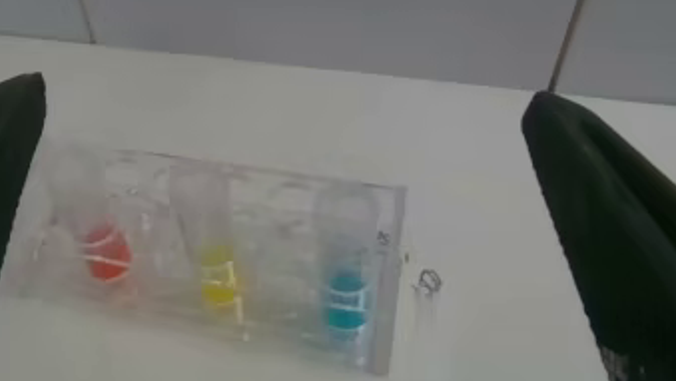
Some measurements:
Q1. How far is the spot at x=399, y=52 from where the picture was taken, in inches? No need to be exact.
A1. approx. 21 in

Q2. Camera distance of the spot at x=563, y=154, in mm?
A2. approx. 112 mm

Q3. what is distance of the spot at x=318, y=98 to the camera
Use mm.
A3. approx. 538 mm

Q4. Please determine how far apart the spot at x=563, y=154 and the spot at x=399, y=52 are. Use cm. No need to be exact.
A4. approx. 43 cm

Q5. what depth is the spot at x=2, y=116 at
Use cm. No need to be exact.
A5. approx. 10 cm

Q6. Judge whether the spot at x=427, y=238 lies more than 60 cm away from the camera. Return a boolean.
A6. false

